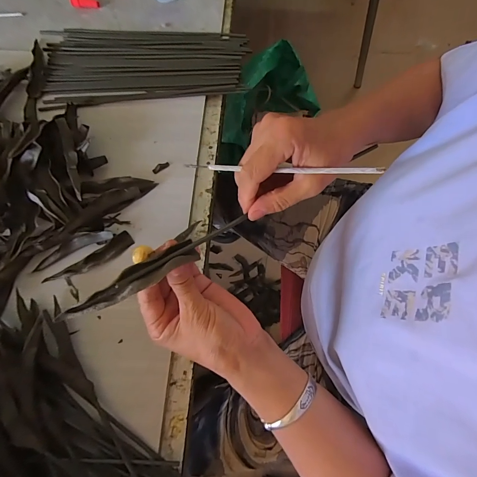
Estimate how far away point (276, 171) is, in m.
0.251
